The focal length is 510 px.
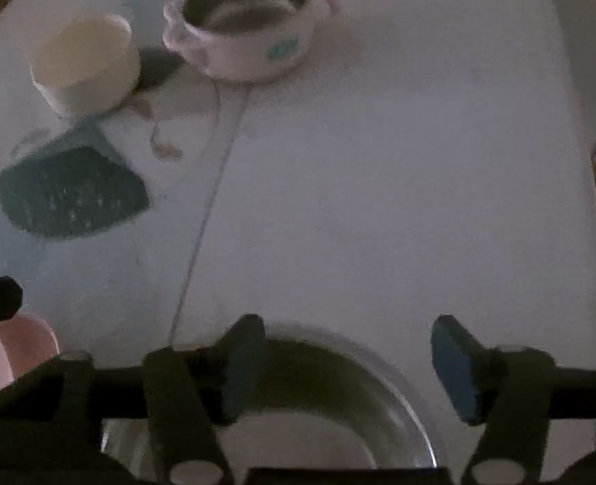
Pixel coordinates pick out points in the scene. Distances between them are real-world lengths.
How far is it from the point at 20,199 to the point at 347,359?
1.156 feet

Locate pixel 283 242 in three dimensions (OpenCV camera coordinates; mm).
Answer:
(-11, 0, 378)

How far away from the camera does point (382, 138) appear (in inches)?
16.45

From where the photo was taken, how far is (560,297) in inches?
12.72

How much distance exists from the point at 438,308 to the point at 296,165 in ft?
0.539

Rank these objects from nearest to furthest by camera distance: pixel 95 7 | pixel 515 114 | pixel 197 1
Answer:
pixel 515 114 → pixel 197 1 → pixel 95 7

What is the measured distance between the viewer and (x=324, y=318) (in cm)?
34.3

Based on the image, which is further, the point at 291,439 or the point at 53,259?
the point at 53,259

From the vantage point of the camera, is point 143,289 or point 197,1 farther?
point 197,1

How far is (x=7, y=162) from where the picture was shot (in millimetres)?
469

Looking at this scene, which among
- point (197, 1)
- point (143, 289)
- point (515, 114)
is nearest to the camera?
point (143, 289)

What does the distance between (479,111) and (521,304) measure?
18.4cm

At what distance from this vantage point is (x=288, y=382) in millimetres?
300

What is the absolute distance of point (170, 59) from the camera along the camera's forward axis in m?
0.513

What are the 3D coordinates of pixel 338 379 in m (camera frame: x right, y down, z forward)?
(0.022, 0.078, 0.284)

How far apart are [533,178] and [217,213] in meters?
0.252

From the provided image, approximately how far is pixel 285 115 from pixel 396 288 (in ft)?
0.626

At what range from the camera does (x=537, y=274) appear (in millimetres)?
335

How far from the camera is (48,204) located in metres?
0.431

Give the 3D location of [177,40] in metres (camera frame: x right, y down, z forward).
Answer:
(-0.110, -0.176, 0.422)

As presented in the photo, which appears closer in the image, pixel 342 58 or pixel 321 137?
pixel 321 137

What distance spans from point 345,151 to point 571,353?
9.28 inches

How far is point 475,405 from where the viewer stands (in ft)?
0.291
